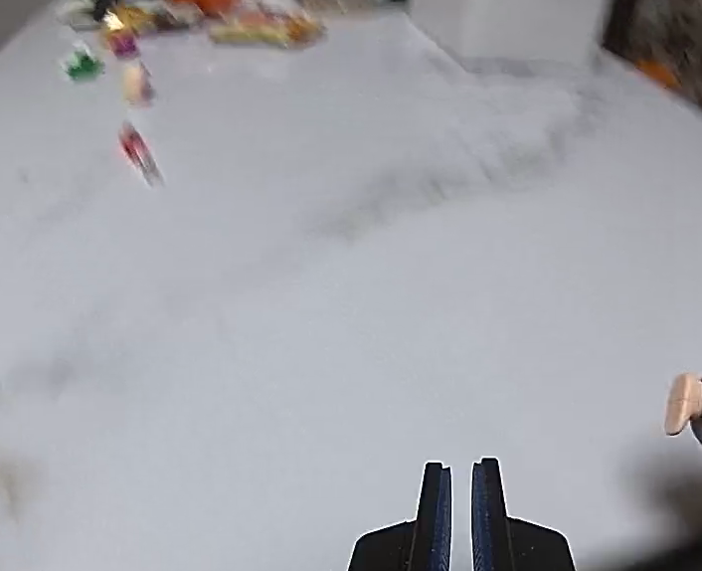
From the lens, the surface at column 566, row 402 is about 246 millimetres away.
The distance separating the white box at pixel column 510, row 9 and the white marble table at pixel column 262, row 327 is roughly 452 millimetres.
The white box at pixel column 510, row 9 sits 557 millimetres from the camera.
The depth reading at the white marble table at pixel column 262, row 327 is 279 millimetres.
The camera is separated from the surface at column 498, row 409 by 243 millimetres.
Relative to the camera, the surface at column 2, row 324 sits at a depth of 278 millimetres.
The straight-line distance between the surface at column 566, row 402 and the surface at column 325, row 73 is 420 millimetres.
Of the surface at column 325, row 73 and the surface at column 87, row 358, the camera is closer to the surface at column 87, row 358.
